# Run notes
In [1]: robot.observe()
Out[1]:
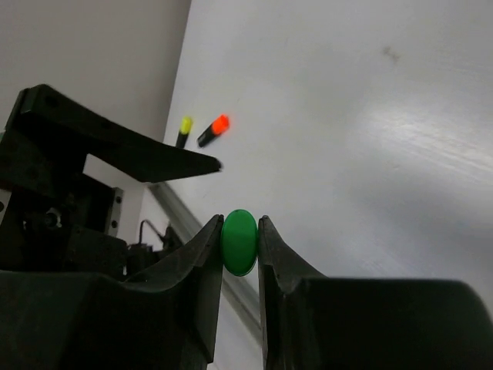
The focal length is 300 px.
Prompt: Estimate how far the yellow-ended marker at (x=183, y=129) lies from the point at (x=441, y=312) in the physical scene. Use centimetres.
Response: 68.4 cm

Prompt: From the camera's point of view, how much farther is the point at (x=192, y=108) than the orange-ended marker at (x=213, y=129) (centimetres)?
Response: 10.0 cm

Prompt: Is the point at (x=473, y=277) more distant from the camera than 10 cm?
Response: yes

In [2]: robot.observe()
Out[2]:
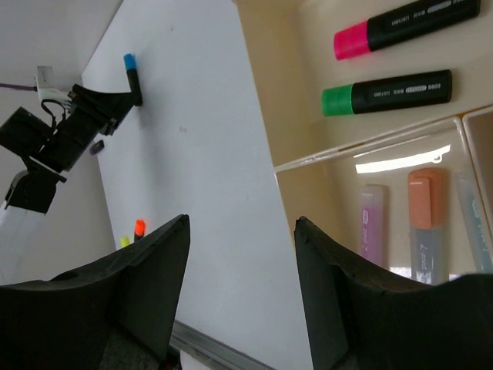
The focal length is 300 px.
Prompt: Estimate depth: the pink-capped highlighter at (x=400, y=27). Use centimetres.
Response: 22.8 cm

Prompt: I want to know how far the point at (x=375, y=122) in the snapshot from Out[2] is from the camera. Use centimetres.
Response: 26.8 cm

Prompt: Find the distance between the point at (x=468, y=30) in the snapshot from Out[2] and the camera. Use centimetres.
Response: 20.9 cm

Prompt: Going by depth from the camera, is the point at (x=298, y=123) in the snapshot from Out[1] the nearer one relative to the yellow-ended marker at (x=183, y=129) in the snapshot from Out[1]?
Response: yes

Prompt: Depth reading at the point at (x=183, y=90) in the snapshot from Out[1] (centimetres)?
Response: 71.6 cm

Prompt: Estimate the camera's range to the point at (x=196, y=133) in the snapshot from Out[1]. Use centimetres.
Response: 66.1 cm

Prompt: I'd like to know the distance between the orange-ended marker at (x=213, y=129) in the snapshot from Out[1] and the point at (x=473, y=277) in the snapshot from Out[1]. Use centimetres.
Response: 45.2 cm

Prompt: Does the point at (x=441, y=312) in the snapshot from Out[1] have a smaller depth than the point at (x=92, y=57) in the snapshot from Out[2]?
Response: yes

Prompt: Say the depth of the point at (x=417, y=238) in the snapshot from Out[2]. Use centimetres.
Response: 25.2 cm

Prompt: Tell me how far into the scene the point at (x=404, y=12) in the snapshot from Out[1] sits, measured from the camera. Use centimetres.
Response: 31.2 cm

